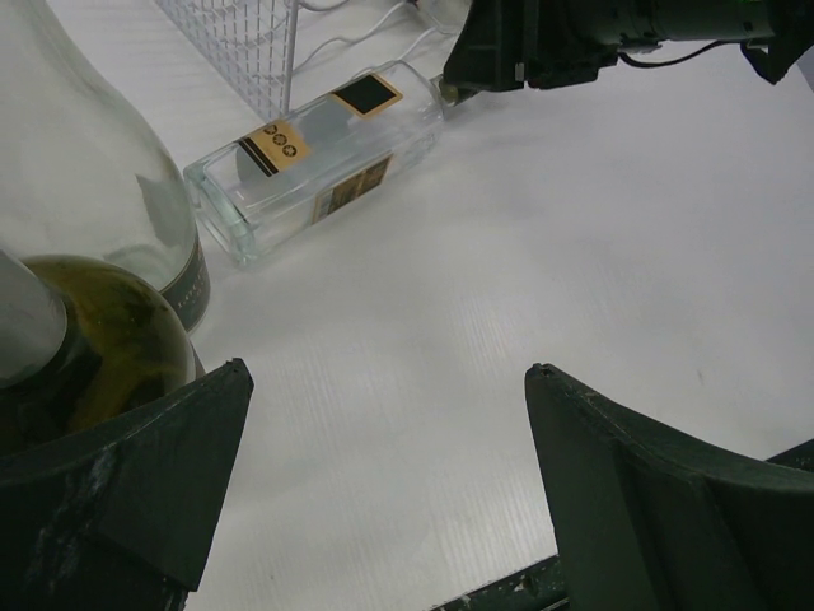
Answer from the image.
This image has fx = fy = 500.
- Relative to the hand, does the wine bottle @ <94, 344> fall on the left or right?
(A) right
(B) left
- B
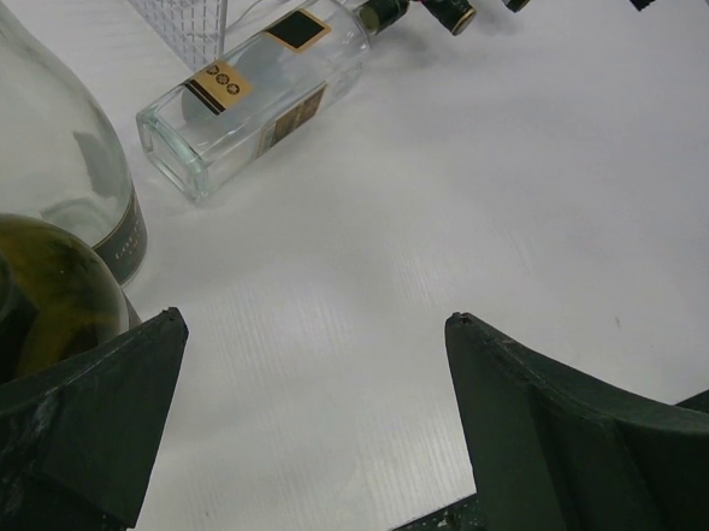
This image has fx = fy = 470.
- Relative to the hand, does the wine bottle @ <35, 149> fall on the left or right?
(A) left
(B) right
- A
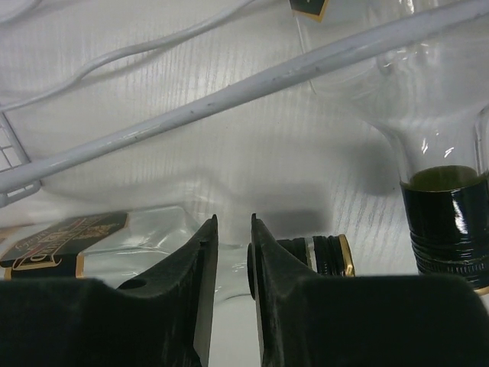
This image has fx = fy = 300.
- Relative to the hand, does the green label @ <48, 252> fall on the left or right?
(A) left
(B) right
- A
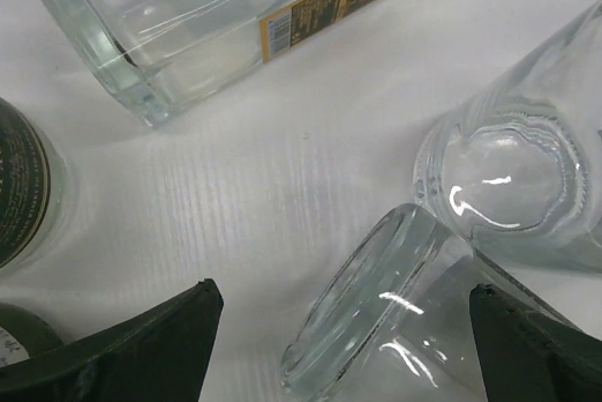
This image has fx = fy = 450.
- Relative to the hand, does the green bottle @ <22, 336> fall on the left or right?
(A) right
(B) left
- B
